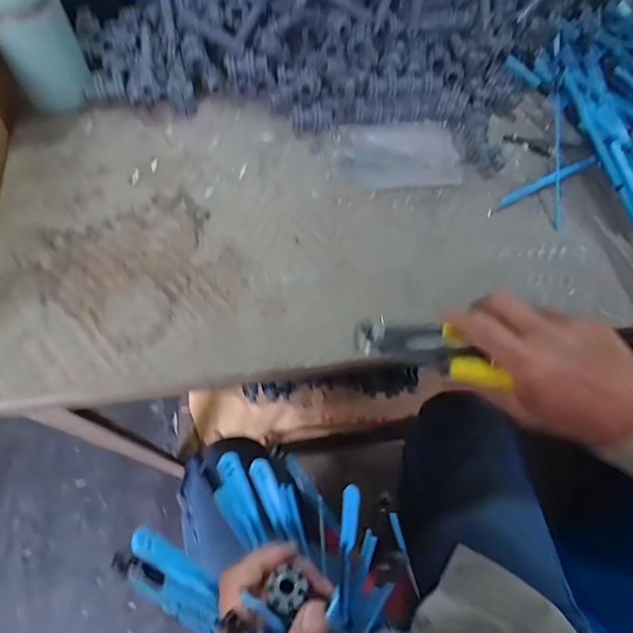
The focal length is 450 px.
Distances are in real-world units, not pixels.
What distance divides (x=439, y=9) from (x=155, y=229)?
36.5 cm

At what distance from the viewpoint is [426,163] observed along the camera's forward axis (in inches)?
17.08

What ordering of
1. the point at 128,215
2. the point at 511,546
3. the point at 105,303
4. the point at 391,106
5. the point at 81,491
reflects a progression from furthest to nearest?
the point at 81,491, the point at 511,546, the point at 391,106, the point at 128,215, the point at 105,303

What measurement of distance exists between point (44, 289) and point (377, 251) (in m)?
0.28

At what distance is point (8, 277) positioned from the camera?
0.36 m

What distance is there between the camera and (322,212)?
1.336 ft

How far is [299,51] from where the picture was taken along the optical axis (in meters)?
0.45

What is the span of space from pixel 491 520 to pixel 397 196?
39.7 centimetres

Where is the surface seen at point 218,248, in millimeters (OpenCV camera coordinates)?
(-84, -58, 380)

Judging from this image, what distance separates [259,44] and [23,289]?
309 millimetres

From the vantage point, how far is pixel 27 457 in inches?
38.50

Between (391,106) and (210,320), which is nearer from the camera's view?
(210,320)

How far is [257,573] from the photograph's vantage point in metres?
0.26

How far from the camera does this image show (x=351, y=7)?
1.396 feet

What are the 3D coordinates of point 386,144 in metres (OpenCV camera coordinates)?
(0.069, -0.170, 0.442)

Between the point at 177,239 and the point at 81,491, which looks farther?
the point at 81,491

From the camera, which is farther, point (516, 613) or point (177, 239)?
point (516, 613)

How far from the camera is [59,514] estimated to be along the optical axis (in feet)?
3.14

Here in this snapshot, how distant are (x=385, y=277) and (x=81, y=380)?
250 mm

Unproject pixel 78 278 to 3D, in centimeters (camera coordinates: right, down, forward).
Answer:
(-19.4, -3.1, 36.2)

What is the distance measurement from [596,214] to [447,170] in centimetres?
14.4

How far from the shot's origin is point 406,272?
1.256 feet

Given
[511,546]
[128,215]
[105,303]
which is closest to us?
[105,303]
